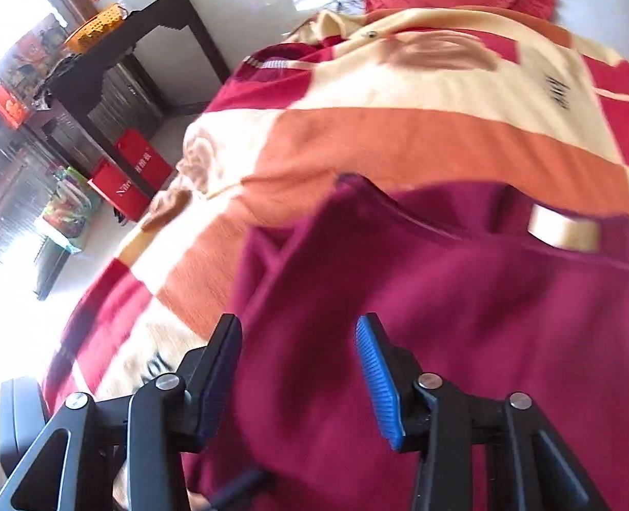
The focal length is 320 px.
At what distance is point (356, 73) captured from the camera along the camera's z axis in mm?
299

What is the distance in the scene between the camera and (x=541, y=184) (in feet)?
0.552

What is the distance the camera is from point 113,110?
1.737 meters

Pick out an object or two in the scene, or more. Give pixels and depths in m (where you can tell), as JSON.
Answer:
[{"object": "pale neck label", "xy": [564, 230], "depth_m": 0.144}, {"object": "white pillow", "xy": [603, 4]}, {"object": "dark side table", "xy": [126, 46], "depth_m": 0.963}]

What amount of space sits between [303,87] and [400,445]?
36.4cm

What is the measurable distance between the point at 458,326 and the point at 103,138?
138.4 centimetres

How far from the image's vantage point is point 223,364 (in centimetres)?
9.5

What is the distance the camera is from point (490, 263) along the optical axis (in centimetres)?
15.4

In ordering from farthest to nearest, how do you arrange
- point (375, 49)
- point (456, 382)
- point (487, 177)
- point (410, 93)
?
1. point (375, 49)
2. point (410, 93)
3. point (487, 177)
4. point (456, 382)

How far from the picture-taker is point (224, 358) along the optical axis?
0.096m

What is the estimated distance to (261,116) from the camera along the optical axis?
12.63 inches

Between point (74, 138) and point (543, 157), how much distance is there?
2221 mm

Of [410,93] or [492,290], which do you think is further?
[410,93]

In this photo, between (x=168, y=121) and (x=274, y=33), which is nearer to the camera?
(x=274, y=33)

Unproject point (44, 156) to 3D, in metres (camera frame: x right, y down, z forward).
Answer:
(-1.744, -0.619, 1.410)

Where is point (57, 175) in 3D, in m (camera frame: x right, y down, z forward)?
(-1.663, -0.501, 1.495)

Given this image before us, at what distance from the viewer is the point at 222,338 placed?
102mm

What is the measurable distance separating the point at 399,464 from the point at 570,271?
0.140 meters
